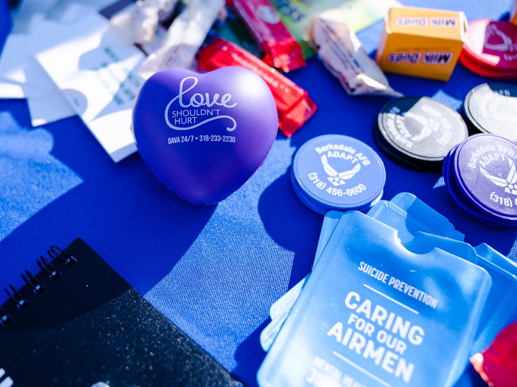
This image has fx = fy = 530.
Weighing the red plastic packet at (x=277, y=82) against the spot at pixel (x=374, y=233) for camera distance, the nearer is the spot at pixel (x=374, y=233).
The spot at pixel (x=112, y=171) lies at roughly 28.6 cm from the camera.
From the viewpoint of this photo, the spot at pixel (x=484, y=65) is 30.3 cm away.
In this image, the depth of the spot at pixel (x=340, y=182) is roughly 26.3 cm.
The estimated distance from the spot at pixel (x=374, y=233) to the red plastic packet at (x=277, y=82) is 9.8 cm.
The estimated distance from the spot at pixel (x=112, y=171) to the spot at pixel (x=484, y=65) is 21.8 cm.
